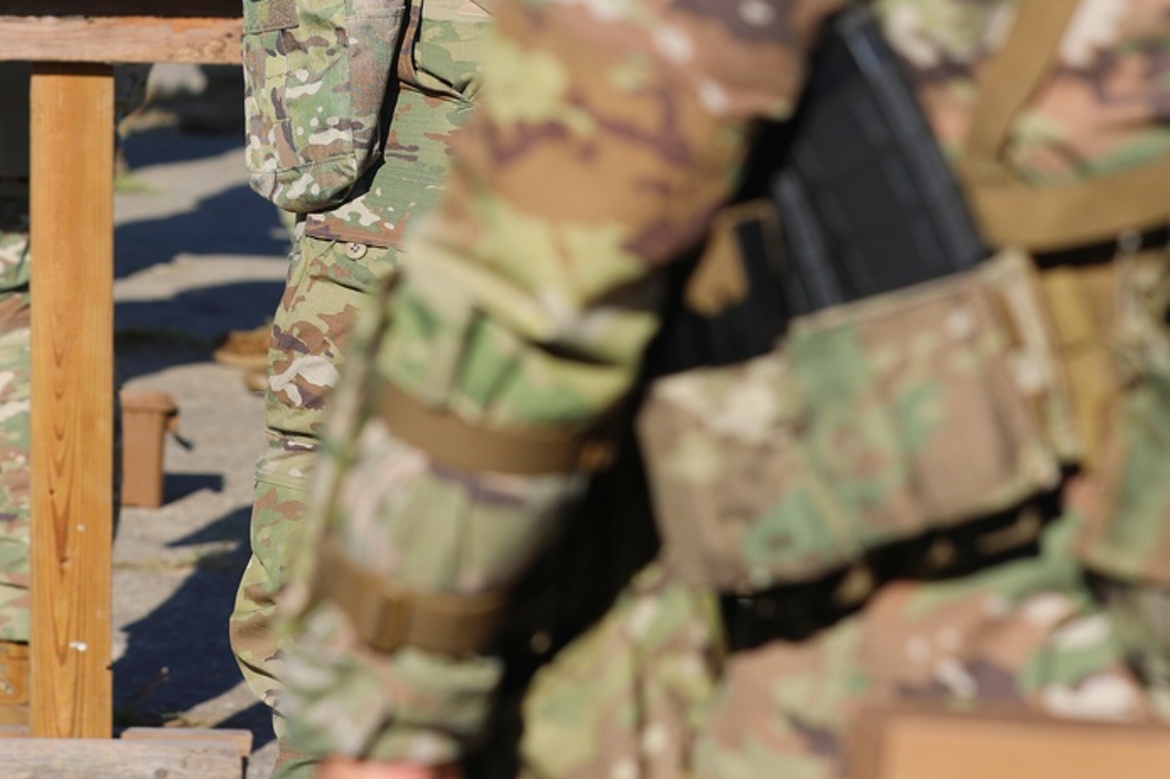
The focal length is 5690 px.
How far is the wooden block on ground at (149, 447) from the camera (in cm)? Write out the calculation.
Endpoints: (149, 388), (149, 508)
Actual size ≈ 25.3 cm
Apparent size = 508 - 388 = 120 px
Depth = focal length · actual size / apparent size = 5690 · 25.3 / 120 = 1199.6 cm
